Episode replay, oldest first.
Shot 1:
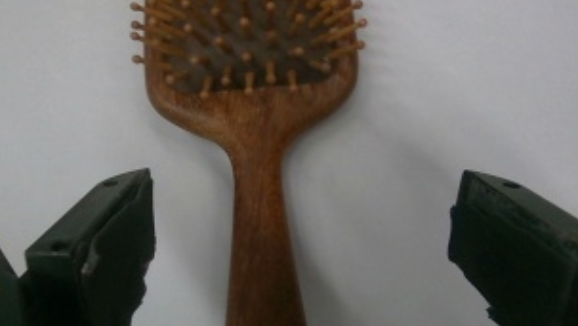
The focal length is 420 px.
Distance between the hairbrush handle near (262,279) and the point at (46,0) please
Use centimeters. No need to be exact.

16

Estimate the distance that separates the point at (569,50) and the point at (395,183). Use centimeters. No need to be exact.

9

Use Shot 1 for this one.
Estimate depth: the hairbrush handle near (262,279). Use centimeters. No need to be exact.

13

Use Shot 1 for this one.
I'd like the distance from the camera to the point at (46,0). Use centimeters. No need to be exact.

18

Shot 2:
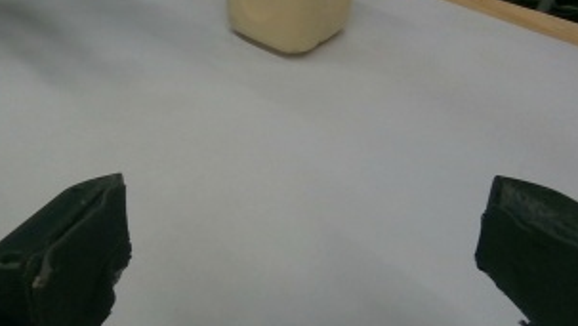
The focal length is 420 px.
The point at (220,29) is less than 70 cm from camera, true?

Yes.

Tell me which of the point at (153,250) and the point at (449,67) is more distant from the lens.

point at (449,67)

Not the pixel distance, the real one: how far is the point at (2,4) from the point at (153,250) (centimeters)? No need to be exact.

31

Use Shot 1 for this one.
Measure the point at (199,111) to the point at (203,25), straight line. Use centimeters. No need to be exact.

3

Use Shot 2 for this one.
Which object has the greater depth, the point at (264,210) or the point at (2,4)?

point at (2,4)

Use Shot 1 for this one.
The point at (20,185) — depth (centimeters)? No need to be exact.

16

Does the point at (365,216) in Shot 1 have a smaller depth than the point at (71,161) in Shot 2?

Yes.

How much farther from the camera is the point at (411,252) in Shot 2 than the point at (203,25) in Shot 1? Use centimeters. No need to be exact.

5

